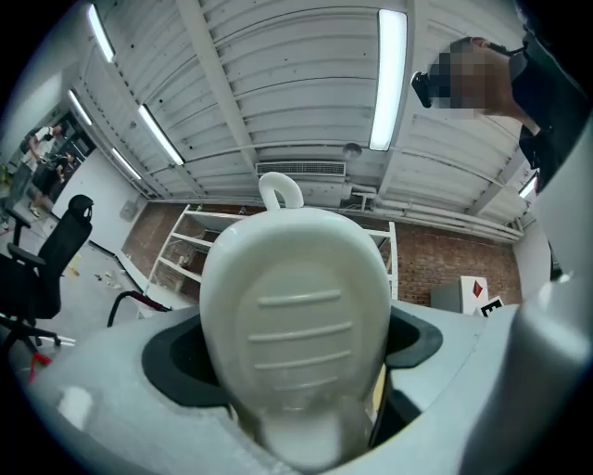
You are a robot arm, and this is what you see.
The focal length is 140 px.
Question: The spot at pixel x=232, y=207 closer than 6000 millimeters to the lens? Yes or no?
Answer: Yes

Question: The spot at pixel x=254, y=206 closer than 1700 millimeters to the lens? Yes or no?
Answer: No

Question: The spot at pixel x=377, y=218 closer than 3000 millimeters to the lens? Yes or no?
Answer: Yes

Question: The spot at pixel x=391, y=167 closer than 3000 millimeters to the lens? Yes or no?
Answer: Yes

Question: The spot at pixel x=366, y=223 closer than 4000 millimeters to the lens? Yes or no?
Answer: Yes

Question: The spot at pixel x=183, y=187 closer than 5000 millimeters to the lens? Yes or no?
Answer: Yes

